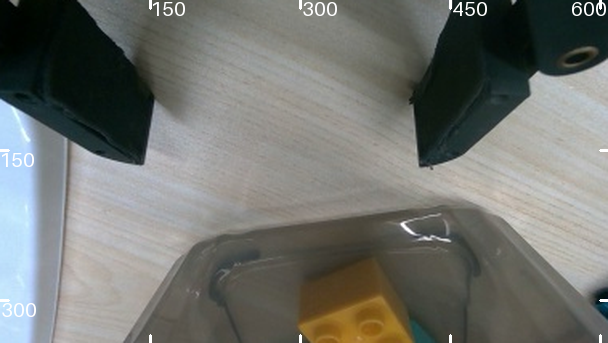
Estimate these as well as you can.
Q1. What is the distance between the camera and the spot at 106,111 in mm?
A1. 73 mm

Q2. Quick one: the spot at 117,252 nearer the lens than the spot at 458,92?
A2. nope

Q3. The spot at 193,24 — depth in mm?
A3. 94 mm

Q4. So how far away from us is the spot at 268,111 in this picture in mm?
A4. 106 mm

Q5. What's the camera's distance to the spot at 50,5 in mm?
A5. 62 mm

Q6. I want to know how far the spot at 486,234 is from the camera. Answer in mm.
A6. 106 mm

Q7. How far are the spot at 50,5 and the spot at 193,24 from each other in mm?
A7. 37 mm

